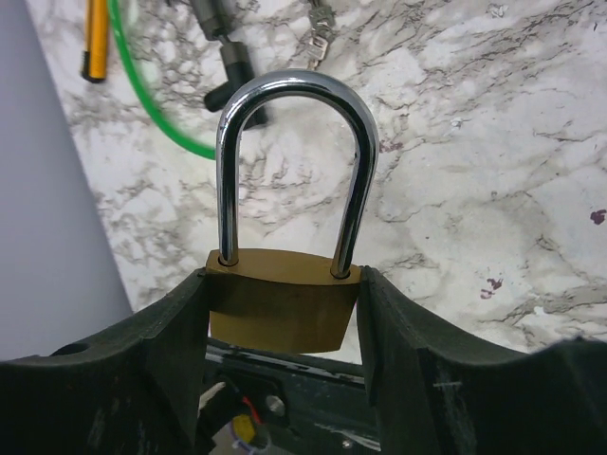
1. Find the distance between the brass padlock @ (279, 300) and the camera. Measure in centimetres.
13.5 centimetres
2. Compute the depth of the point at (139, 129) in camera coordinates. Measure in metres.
0.478 metres
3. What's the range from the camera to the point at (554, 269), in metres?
0.249 metres
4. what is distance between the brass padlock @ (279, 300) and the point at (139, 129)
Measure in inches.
16.9 inches
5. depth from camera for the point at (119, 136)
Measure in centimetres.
51.0 centimetres
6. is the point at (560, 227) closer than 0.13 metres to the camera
no
